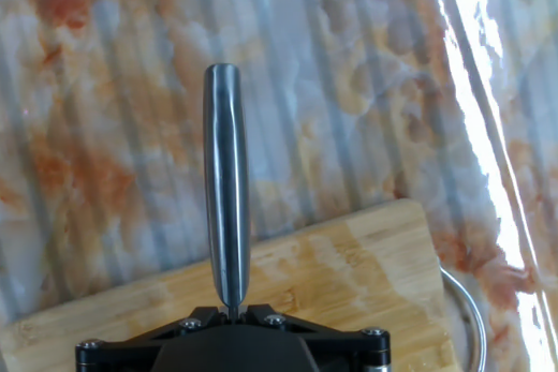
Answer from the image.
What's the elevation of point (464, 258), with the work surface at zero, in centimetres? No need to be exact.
0 cm
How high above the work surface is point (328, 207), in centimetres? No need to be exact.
0 cm
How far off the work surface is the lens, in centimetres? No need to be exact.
38 cm
